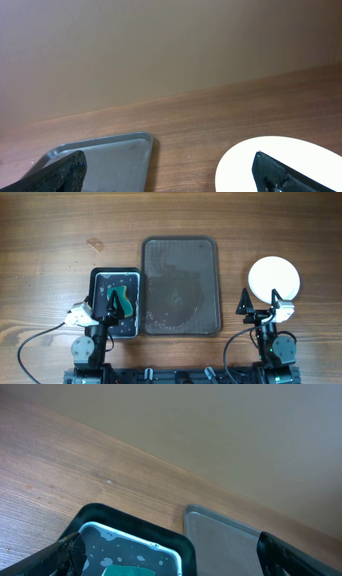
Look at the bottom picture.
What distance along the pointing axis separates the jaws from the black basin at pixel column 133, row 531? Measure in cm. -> About 14.9 cm along the axis.
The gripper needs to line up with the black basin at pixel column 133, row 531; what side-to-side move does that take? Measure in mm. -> Close to 62 mm to the left.
